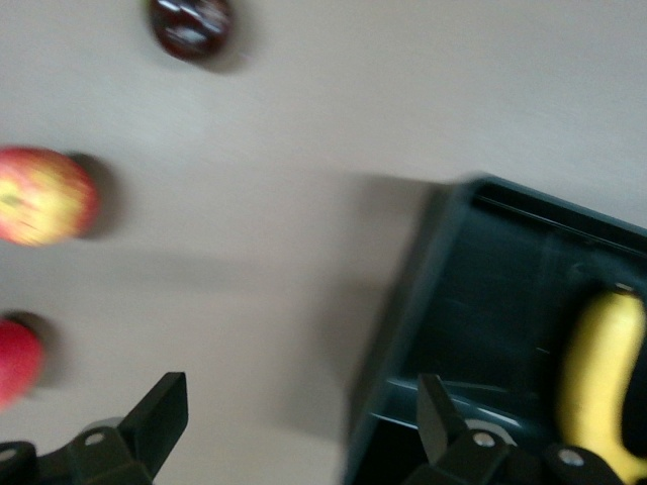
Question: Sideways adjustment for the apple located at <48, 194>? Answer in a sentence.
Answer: I need to move sideways to line up with the apple located at <48, 194>, and the move is 18.2cm left.

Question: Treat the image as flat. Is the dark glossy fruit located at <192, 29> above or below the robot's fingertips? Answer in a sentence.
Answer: In the image, the dark glossy fruit located at <192, 29> is above the robot's fingertips.

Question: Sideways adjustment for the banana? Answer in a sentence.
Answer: I need to move sideways to line up with the banana, and the move is 23.0cm right.

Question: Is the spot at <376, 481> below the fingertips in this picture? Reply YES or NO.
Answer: YES.

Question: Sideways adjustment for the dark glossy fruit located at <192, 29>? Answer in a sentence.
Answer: I need to move sideways to line up with the dark glossy fruit located at <192, 29>, and the move is 7.7cm left.

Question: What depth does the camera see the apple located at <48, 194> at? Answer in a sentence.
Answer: Relative to the camera, the apple located at <48, 194> sits at a depth of 26.8cm.

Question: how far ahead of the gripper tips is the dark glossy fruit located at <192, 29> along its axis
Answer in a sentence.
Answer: Along where the gripper points, the separation between its tips and the dark glossy fruit located at <192, 29> is 10.6cm.

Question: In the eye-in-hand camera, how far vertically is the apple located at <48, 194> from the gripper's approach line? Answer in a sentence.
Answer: In the tool frame, the up-or-down offset from the tool line to the apple located at <48, 194> is 8.9cm up.

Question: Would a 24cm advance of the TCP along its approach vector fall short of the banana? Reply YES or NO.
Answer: NO

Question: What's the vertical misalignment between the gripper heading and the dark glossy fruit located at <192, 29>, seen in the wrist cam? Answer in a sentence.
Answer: In the tool frame, the up-or-down offset from the tool line to the dark glossy fruit located at <192, 29> is 19.5cm up.

